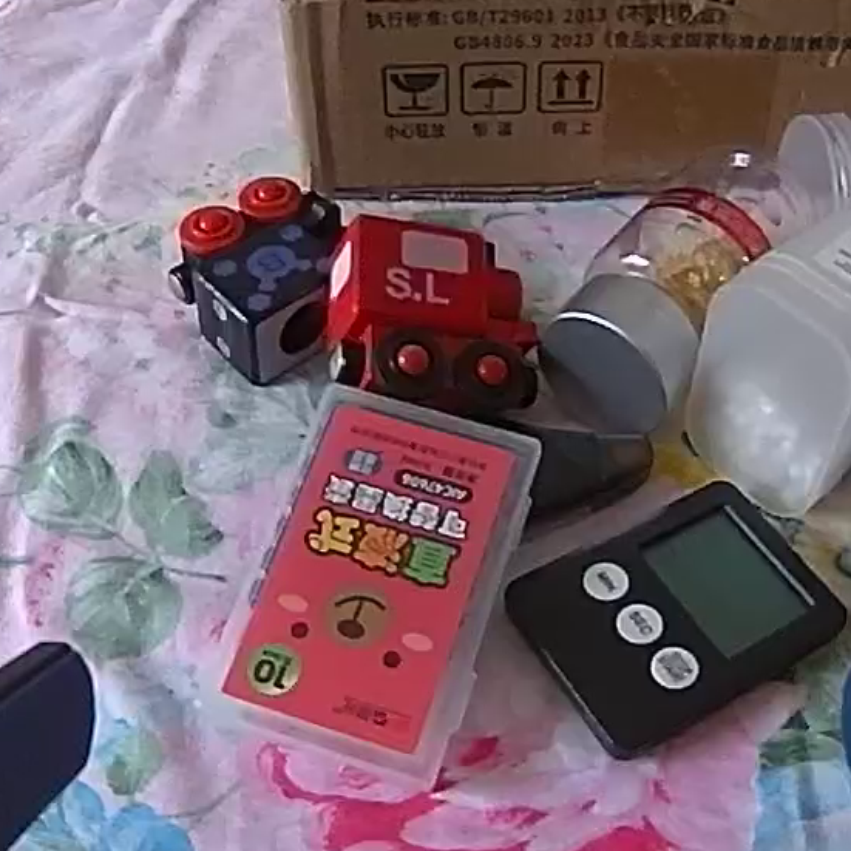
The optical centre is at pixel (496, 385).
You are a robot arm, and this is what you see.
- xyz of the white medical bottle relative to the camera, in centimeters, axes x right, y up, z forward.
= [8.3, 1.0, 25.0]
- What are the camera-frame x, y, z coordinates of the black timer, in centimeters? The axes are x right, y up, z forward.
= [4.6, -5.4, 26.0]
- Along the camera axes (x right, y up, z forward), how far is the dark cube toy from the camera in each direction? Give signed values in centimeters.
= [-5.9, 2.5, 30.8]
